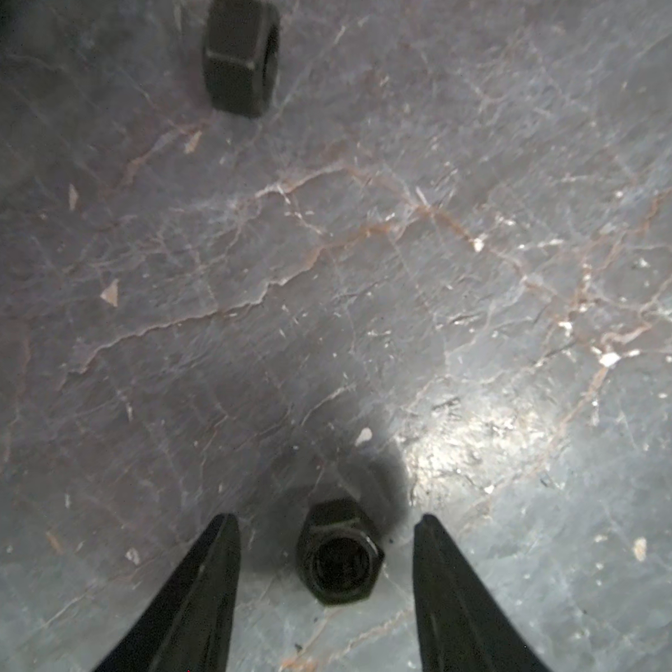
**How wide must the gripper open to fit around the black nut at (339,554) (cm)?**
I'd put it at 2.1 cm.

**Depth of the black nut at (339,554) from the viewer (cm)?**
Somewhere near 9.7 cm.

